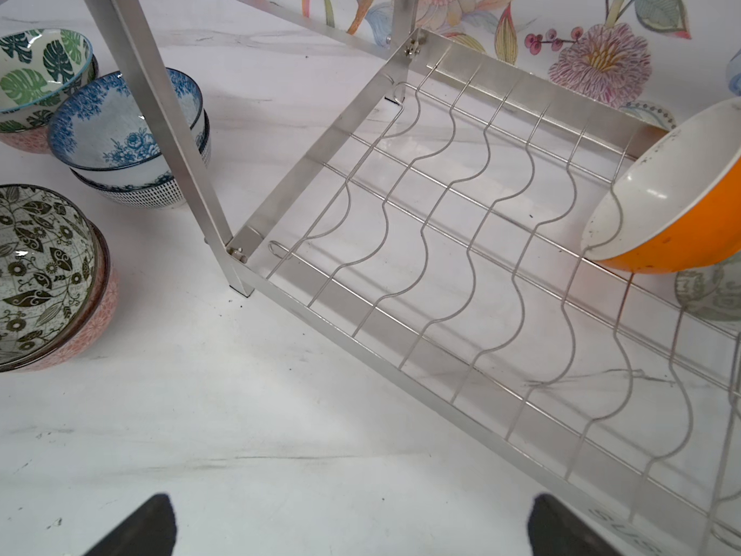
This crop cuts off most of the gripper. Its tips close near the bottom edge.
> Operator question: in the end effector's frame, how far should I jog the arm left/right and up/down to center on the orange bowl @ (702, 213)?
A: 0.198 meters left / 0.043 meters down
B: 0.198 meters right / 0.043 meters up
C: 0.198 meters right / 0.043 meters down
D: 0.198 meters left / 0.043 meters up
B
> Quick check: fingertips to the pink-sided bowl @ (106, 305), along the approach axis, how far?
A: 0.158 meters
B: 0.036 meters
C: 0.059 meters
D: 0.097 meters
A
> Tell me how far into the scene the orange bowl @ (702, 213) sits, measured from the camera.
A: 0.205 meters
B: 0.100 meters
A
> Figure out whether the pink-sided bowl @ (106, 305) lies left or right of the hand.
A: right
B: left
B
